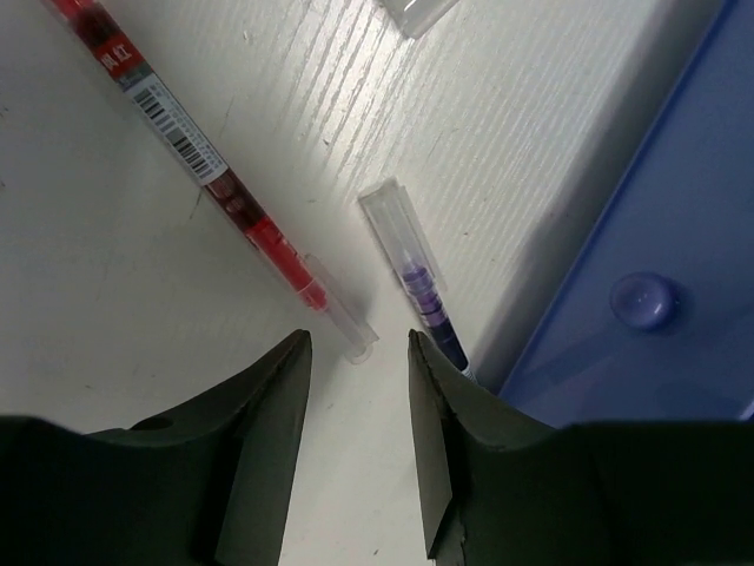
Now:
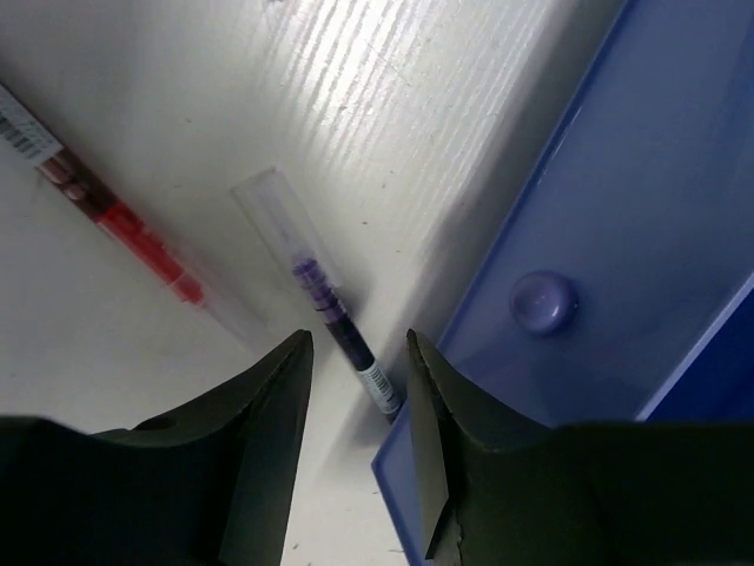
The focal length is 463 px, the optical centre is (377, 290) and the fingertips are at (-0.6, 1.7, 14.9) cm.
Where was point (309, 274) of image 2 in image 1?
[420, 280]
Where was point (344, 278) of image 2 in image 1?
[447, 285]
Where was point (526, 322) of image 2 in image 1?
[628, 318]
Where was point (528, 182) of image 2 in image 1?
[618, 188]
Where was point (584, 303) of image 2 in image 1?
[686, 301]
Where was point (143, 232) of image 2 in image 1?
[281, 243]
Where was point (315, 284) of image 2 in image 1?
[424, 290]
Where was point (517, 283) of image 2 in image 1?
[617, 284]
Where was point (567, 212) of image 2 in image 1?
[660, 218]
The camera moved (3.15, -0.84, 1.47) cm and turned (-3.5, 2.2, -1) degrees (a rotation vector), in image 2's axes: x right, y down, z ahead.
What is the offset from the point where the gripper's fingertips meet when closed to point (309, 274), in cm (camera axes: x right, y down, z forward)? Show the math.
Match in image 1: (420, 280)
Lens distortion: small
Without the rotation = (420, 280) rotated by (3.5, -2.2, 1) degrees = (403, 252)
Disparity in x = 403 - 309 = 94 px
Pixels from centre = 403 - 377 = 26 px
Depth = (focal length * move right - pixels from centre * move ahead) / disparity = (463 * 3.15 - 26 * 1.47) / 94 = (1458.45 - 38.22) / 94 = 1420.23 / 94 = 15.1 cm
Right of the camera = (x - centre x) * depth / focal length = (309 - 377) * 15.1 / 463 = -2.2 cm
Down from the camera = (y - centre y) * depth / focal length = (274 - 290) * 15.1 / 463 = -0.5 cm
From the fingertips = (right, down, depth) - fingertips = (-2.2, -0.5, 15.1) - (-0.6, 1.7, 14.9) = (-1.6, -2.2, 0.2) cm
If I closed now, would that point be between the fingertips? no
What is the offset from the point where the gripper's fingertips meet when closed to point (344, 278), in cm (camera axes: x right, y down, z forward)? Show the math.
Match in image 1: (447, 285)
Lens distortion: small
Without the rotation = (447, 285) rotated by (3.5, -2.2, 1) degrees = (429, 258)
Disparity in x = 429 - 344 = 85 px
Pixels from centre = 429 - 377 = 52 px
Depth = (focal length * move right - pixels from centre * move ahead) / disparity = (463 * 3.15 - 52 * 1.47) / 85 = (1458.45 - 76.44) / 85 = 1382.01 / 85 = 16.3 cm
Right of the camera = (x - centre x) * depth / focal length = (344 - 377) * 16.3 / 463 = -1.2 cm
Down from the camera = (y - centre y) * depth / focal length = (278 - 290) * 16.3 / 463 = -0.4 cm
From the fingertips = (right, down, depth) - fingertips = (-1.2, -0.4, 16.3) - (-0.6, 1.7, 14.9) = (-0.6, -2.1, 1.4) cm
If I closed now, would that point be between the fingertips? no
